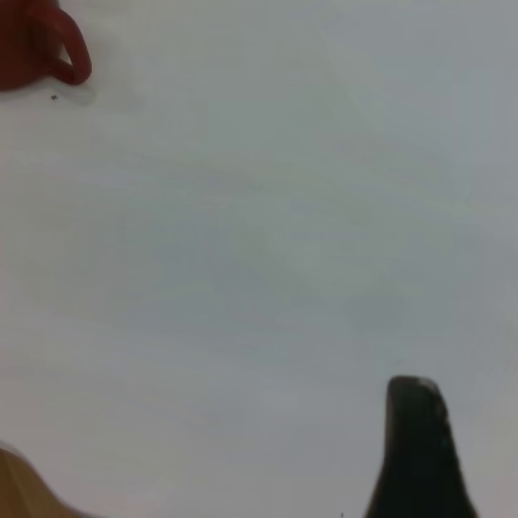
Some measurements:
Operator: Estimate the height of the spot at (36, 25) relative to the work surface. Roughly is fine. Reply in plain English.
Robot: It's 61 mm up.
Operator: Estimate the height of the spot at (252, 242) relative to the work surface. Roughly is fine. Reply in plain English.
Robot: It's 0 mm up.
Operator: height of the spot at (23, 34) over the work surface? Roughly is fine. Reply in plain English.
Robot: It's 54 mm up.
